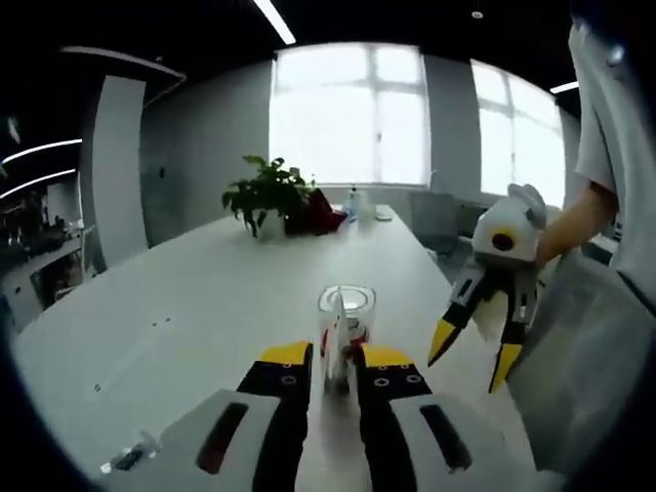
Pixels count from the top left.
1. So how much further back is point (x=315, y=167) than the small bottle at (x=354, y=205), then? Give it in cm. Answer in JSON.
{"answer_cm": 96.0}
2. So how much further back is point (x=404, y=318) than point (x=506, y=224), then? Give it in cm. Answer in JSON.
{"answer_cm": 22.1}
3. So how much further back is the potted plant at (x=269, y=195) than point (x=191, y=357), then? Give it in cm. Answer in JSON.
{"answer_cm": 53.4}
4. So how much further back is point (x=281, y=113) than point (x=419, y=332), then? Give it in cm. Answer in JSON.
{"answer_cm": 176.3}
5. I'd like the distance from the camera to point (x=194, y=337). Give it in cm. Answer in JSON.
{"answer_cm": 30.2}
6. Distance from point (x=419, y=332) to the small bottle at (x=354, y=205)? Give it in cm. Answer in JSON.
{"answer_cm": 107.1}
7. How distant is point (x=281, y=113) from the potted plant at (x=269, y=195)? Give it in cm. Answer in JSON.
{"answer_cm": 188.0}
